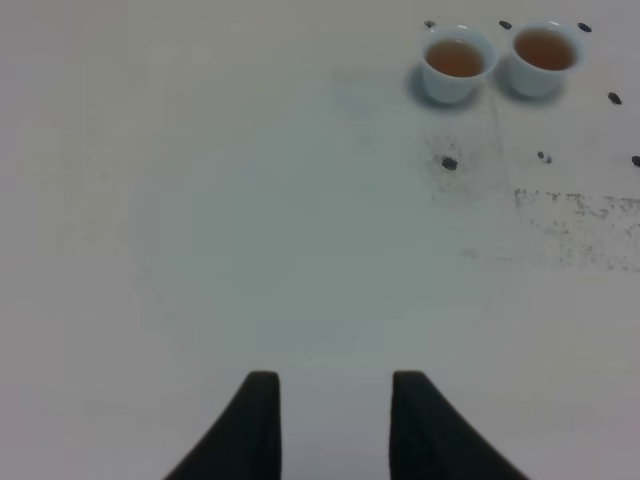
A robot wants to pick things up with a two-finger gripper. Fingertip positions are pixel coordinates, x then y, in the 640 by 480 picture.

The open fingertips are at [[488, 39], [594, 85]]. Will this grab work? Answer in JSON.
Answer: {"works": true}

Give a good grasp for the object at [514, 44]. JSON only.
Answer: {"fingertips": [[487, 52], [584, 92]]}

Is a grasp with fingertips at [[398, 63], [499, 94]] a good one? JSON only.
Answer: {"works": true}

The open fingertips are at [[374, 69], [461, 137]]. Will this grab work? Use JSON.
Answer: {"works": false, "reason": "slips"}

